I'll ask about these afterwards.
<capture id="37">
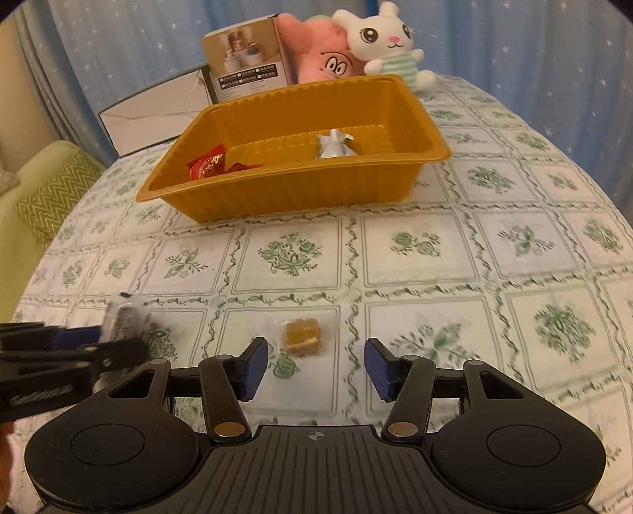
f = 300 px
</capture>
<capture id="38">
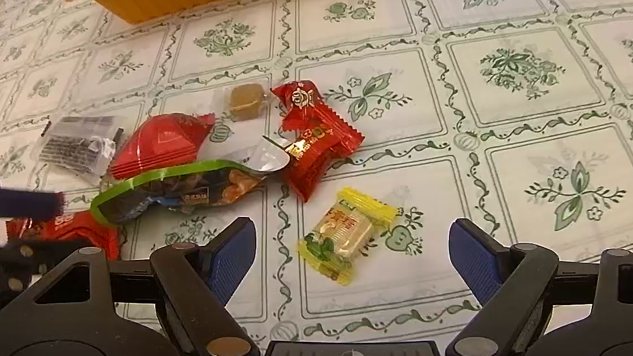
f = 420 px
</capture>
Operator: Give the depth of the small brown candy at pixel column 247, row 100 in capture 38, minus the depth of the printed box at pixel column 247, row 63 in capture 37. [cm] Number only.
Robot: -15.5
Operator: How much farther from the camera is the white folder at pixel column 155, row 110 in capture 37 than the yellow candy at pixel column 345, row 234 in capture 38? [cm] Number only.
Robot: 26.0
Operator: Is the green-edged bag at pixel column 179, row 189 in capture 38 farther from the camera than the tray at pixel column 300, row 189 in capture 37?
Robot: no
